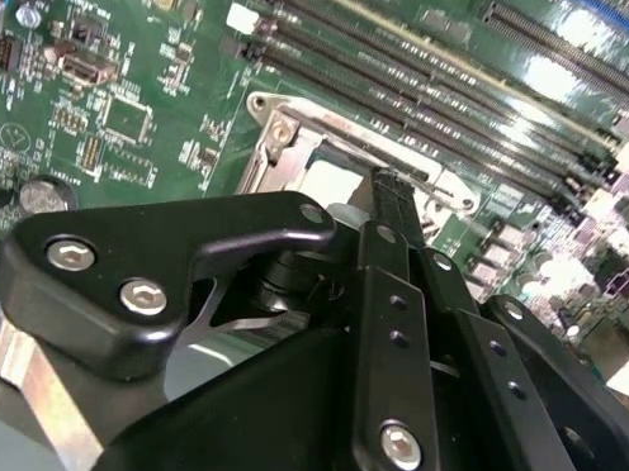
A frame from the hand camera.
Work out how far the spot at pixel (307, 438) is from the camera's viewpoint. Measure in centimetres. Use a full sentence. Along the camera's viewing axis, the spot at pixel (307, 438) is 6.9 centimetres out.
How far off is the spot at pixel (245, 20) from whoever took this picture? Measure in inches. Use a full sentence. Seen from the camera, the spot at pixel (245, 20) lies at a depth of 6.5 inches.
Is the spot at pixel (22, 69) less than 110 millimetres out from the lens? No.
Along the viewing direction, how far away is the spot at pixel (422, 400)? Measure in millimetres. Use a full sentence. In this image, the depth of the spot at pixel (422, 400) is roughly 74 millimetres.
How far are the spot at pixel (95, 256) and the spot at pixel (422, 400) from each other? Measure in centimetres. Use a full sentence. The spot at pixel (422, 400) lies at a distance from the spot at pixel (95, 256) of about 5.4 centimetres.
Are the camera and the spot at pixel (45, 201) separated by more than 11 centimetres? Yes.
